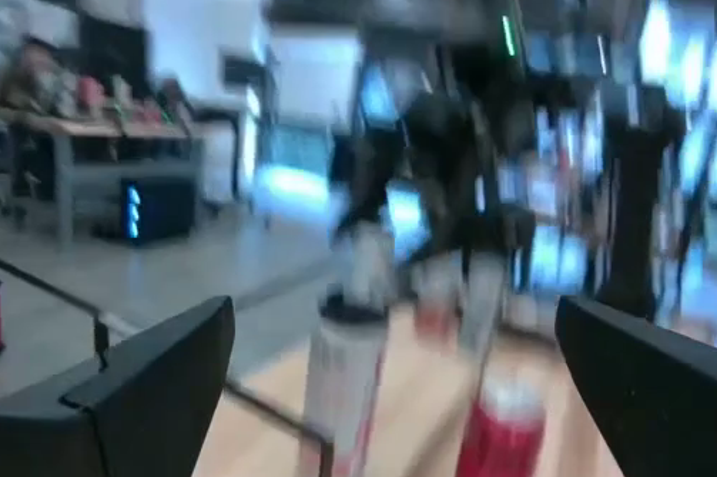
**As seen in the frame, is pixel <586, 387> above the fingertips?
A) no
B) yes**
A

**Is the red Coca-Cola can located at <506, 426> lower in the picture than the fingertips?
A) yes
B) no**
A

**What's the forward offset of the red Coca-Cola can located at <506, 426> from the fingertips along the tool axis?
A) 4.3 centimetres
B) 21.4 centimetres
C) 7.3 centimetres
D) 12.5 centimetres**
B

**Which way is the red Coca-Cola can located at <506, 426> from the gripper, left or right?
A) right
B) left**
A

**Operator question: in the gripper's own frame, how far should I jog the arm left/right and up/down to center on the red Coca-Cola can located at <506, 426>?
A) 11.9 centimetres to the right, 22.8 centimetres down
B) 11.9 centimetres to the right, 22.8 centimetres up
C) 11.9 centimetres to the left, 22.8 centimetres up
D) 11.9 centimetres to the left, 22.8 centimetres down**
A

